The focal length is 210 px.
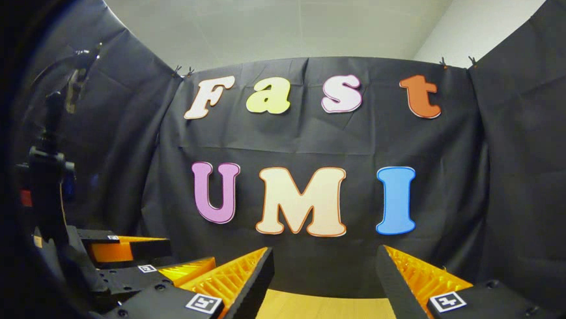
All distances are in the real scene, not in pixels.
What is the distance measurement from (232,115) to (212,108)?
0.192 meters

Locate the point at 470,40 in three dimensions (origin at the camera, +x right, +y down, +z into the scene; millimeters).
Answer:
(1528, -1241, 954)

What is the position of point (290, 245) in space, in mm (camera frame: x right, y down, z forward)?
(17, 423, 845)

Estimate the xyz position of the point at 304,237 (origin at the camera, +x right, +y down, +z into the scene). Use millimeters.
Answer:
(80, 379, 837)

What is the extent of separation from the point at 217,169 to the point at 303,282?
2.469ft

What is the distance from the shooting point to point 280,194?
0.927 m

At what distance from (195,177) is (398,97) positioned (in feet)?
3.933

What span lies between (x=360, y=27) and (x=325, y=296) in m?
3.325

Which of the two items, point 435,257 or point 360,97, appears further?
point 360,97

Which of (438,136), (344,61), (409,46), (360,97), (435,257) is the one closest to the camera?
(435,257)

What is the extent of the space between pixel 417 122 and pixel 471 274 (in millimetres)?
932

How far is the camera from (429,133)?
808 millimetres

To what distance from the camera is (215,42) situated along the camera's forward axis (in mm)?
2973

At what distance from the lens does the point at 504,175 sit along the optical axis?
0.515 m

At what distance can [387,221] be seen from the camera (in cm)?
75.1

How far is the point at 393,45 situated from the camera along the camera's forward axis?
2437 millimetres

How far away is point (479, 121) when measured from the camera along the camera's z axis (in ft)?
2.320

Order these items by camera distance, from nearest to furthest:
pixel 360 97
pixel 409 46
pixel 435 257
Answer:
1. pixel 435 257
2. pixel 360 97
3. pixel 409 46

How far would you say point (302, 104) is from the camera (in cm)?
110.9

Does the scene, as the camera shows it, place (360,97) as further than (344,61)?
No

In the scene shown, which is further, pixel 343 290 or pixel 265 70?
pixel 265 70

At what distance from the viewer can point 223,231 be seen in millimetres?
960

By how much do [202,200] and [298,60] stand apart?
114.6 centimetres
